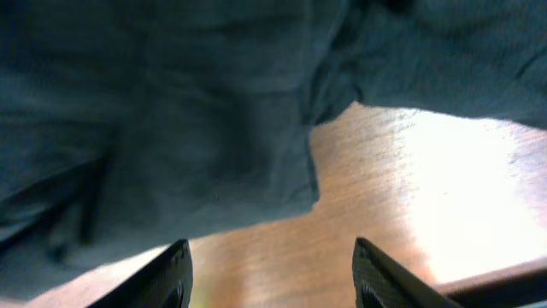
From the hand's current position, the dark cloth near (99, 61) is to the left.
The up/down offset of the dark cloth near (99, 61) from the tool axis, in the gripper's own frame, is 5.8 cm up.
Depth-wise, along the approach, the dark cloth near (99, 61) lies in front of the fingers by 4.3 cm.
